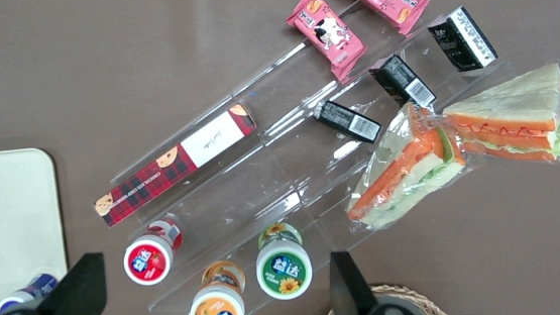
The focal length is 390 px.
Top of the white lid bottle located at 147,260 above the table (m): 0.180
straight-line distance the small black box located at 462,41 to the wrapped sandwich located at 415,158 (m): 0.184
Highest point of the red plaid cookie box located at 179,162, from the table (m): 0.113
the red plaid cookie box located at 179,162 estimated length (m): 0.236
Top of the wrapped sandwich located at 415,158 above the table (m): 0.256
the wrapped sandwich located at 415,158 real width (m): 0.078
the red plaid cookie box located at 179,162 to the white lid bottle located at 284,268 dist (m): 0.196
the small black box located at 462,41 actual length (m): 0.077
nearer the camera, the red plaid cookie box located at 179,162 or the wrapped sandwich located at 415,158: wrapped sandwich
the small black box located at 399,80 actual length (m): 0.076
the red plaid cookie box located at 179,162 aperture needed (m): 0.042
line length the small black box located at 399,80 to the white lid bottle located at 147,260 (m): 0.359
